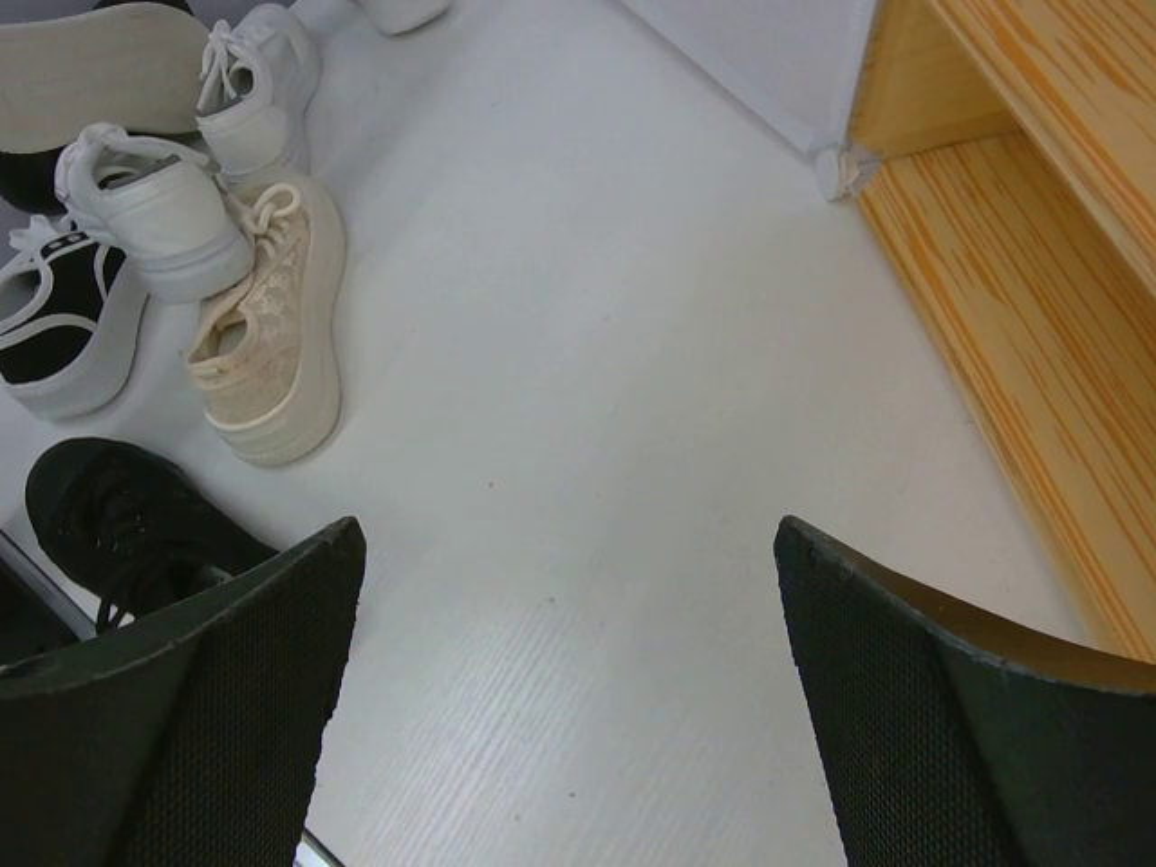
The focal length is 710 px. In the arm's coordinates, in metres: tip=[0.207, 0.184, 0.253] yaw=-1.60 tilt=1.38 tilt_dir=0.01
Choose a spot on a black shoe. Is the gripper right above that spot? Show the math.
Black shoe: at (121, 522)
Spot straight below the gripper: (666, 704)
Offset right in the image ≈ -0.302 m
Offset up in the image ≈ 0.101 m
Image right, in the arm's axes = (cos(yaw), sin(yaw)) = (cos(-1.60), sin(-1.60)) = (-0.029, -1.000)
Image up, in the arm's axes = (-sin(yaw), cos(yaw)) = (1.000, -0.029)
Move = offset right × image right + offset up × image up = -0.302 × (-0.029, -1.000) + 0.101 × (1.000, -0.029) = (0.110, 0.299) m
New position = tip + move = (0.207, 0.184) + (0.110, 0.299) = (0.317, 0.483) m
Length of the move = √(0.110² + 0.299²) = 0.319 m
Lined up (within 0.02 m)? 0.319 ≥ 0.02, so no
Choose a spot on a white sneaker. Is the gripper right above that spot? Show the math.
White sneaker: at (141, 194)
Spot straight below the gripper: (666, 704)
Offset right in the image ≈ -0.277 m
Offset up in the image ≈ 0.274 m
Image right, in the arm's axes = (cos(yaw), sin(yaw)) = (cos(-1.60), sin(-1.60)) = (-0.029, -1.000)
Image up, in the arm's axes = (-sin(yaw), cos(yaw)) = (1.000, -0.029)
Move = offset right × image right + offset up × image up = -0.277 × (-0.029, -1.000) + 0.274 × (1.000, -0.029) = (0.282, 0.269) m
New position = tip + move = (0.207, 0.184) + (0.282, 0.269) = (0.489, 0.453) m
Length of the move = √(0.282² + 0.269²) = 0.390 m
Lined up (within 0.02 m)? 0.390 ≥ 0.02, so no
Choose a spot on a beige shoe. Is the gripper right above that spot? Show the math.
Beige shoe: at (262, 362)
Spot straight below the gripper: (666, 704)
Offset right in the image ≈ -0.226 m
Offset up in the image ≈ 0.195 m
Image right, in the arm's axes = (cos(yaw), sin(yaw)) = (cos(-1.60), sin(-1.60)) = (-0.029, -1.000)
Image up, in the arm's axes = (-sin(yaw), cos(yaw)) = (1.000, -0.029)
Move = offset right × image right + offset up × image up = -0.226 × (-0.029, -1.000) + 0.195 × (1.000, -0.029) = (0.202, 0.220) m
New position = tip + move = (0.207, 0.184) + (0.202, 0.220) = (0.409, 0.404) m
Length of the move = √(0.202² + 0.220²) = 0.299 m
Lined up (within 0.02 m)? 0.299 ≥ 0.02, so no
